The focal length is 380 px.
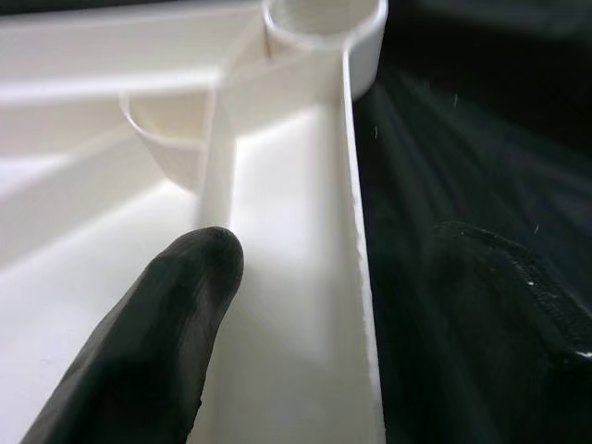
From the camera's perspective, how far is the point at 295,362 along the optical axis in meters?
0.109

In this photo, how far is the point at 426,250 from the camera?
0.328 feet

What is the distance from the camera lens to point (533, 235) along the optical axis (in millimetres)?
128

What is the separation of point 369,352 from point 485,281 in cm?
3.2

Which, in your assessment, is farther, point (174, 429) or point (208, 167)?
point (208, 167)

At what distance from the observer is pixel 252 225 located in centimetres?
13.9

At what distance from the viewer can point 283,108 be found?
0.162 meters

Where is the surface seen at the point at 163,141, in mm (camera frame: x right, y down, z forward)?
(-54, -31, 147)

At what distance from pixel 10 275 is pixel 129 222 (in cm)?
5.0

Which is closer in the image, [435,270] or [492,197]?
[435,270]

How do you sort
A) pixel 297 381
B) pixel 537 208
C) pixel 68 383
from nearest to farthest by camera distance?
pixel 68 383
pixel 297 381
pixel 537 208

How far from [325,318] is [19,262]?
126mm

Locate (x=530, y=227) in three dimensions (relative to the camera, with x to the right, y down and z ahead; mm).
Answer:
(80, 3, 129)

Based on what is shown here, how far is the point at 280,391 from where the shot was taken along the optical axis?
103 mm

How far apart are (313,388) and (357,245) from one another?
0.137 ft

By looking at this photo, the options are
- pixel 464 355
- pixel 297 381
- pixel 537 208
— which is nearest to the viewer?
pixel 464 355

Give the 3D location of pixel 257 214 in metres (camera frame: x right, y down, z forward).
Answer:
(-0.016, -0.002, 0.143)

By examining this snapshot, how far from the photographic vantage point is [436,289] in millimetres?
94

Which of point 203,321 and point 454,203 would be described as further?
point 454,203

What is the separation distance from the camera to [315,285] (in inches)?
4.71

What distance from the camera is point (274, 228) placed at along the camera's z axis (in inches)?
5.33

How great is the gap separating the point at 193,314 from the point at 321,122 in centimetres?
11.5
